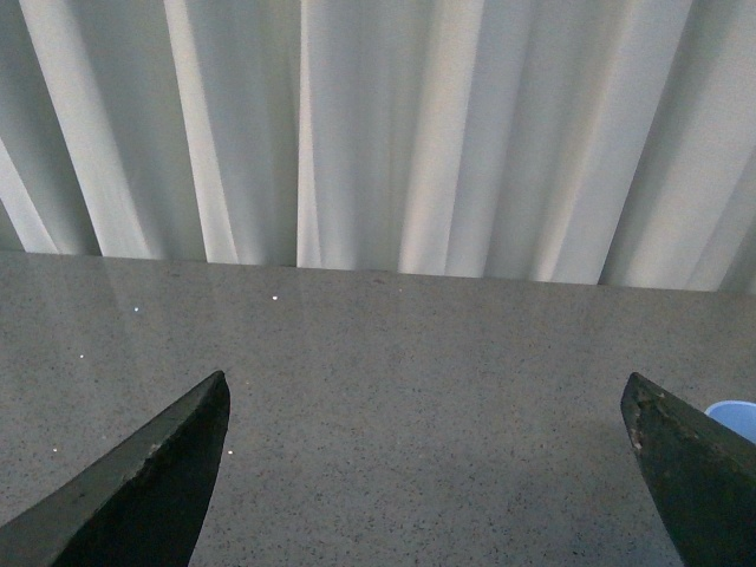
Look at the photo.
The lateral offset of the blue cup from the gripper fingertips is 25.4 cm to the right.
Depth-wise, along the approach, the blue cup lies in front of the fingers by 17.2 cm.
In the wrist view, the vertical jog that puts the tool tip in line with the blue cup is 17.9 cm down.
